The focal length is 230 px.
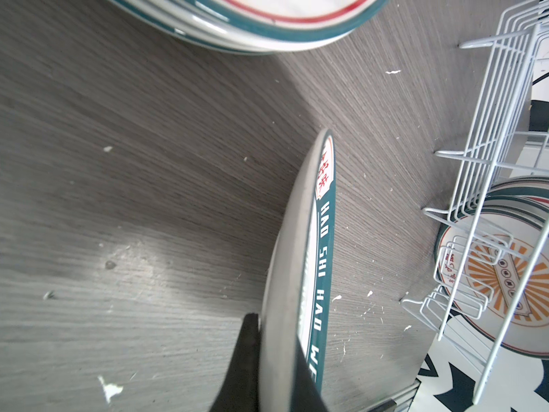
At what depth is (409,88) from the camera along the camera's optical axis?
0.723 feet

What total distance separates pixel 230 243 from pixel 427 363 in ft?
2.78

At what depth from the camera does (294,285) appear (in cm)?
7.1

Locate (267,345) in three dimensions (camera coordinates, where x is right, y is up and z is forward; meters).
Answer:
(-0.002, -0.038, 0.069)

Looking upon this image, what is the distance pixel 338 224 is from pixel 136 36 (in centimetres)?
18.7

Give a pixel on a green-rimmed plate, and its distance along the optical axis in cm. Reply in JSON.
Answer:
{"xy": [320, 249], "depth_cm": 17.6}

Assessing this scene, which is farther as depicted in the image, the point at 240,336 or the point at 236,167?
the point at 236,167

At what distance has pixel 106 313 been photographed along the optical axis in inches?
4.39

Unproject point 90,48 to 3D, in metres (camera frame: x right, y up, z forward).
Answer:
(-0.069, 0.055, 0.080)

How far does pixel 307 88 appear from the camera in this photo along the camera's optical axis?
147 millimetres

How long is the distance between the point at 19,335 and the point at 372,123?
9.85 inches

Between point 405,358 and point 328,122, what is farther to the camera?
point 405,358

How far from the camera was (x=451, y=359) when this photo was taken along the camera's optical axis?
68.3cm

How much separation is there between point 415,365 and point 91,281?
2.372 ft

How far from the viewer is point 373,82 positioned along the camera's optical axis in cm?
18.7

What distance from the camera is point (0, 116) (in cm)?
7.2

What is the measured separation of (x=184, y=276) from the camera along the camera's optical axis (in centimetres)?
13.2

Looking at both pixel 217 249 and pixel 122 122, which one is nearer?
pixel 122 122
